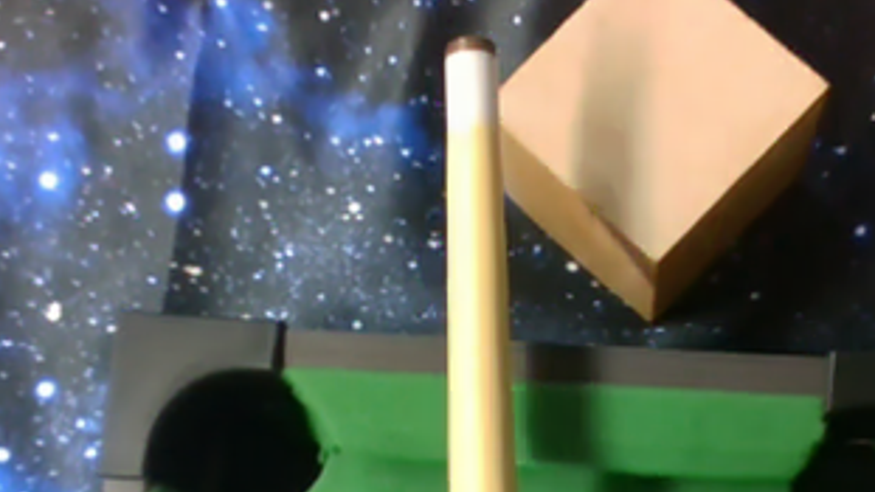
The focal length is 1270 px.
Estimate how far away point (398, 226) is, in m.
0.354
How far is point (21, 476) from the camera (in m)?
0.353
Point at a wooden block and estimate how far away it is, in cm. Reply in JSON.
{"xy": [662, 105], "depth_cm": 29.5}
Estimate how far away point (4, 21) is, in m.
0.374
